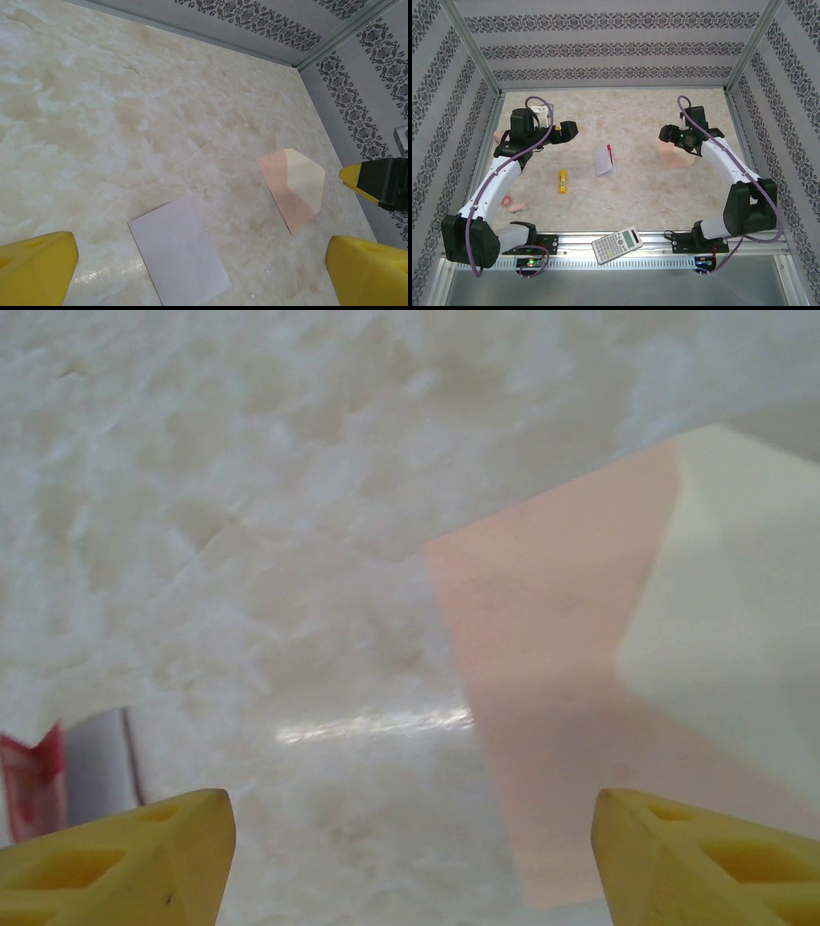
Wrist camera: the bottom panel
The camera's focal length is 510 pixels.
closer to camera: the letter at column 90, row 766 or the point at column 303, row 679? The point at column 303, row 679
closer to camera: the point at column 406, row 376 or the envelope at column 564, row 694? The envelope at column 564, row 694
closer to camera: the point at column 675, row 703 or the point at column 500, row 413? The point at column 675, row 703
